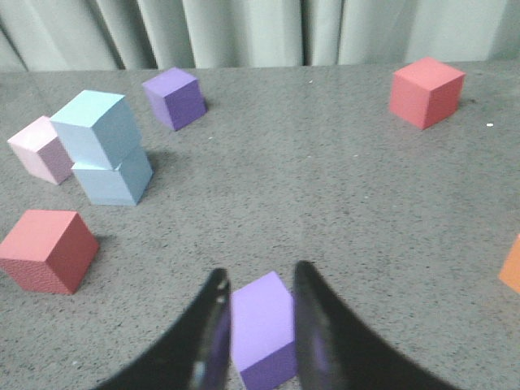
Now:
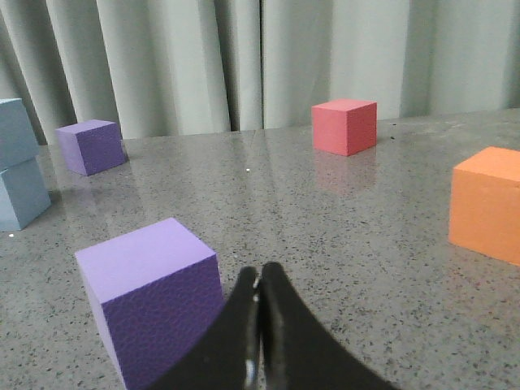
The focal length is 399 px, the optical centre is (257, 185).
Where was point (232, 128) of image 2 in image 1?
[304, 60]
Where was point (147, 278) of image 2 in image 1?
[265, 348]
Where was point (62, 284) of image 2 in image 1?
[185, 279]
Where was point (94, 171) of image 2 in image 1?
[180, 126]
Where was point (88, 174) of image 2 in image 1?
[175, 129]
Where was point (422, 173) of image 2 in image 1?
[493, 170]
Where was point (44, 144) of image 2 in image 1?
[122, 68]
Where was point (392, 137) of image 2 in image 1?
[474, 101]
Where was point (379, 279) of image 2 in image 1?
[431, 314]
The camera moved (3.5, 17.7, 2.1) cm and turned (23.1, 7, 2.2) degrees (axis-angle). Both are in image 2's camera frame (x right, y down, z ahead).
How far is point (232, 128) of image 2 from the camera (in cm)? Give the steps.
In image 1: (304, 60)
Lens distortion: small
Corrected for the turn = (304, 60) rotated by (-23.1, -7, -2.2) degrees = (252, 225)
Disparity in y = 225 − 128 = 97 px
Pixels from centre = 225 − 185 = 40 px
Depth = (focal length × move down − pixels from centre × move ahead) / disparity = (399 × 17.7 − 40 × 2.1) / 97 = (7062.3 − 84) / 97 = 6978.3 / 97 = 71.9 cm
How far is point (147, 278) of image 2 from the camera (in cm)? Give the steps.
In image 1: (265, 348)
Lens distortion: small
Corrected for the turn = (265, 348) rotated by (-23.1, -7, -2.2) degrees = (222, 591)
Disparity in y = 591 − 278 = 313 px
Pixels from centre = 591 − 185 = 406 px
Depth = (focal length × move down − pixels from centre × move ahead) / disparity = (399 × 17.7 − 406 × 2.1) / 313 = (7062.3 − 852.6) / 313 = 6209.7 / 313 = 19.8 cm
